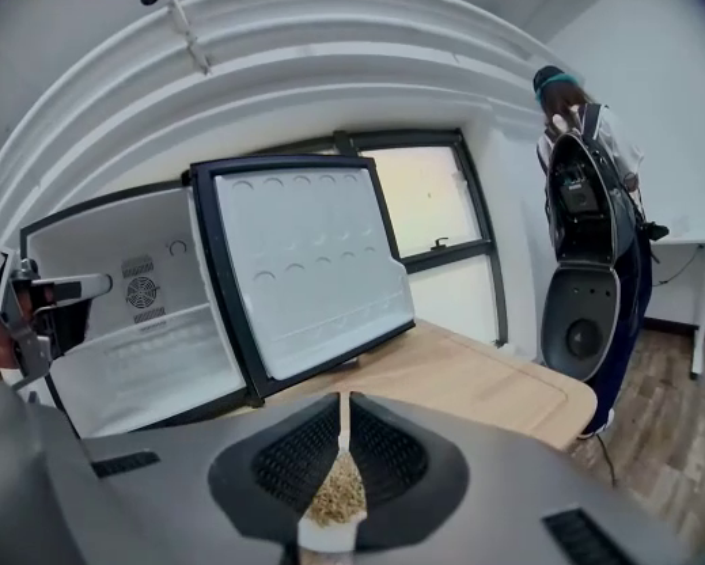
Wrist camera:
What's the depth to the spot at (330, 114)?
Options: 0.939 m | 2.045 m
0.939 m
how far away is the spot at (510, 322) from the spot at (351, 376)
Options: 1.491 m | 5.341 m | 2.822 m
1.491 m
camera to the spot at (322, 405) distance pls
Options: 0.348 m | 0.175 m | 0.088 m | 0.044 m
0.088 m
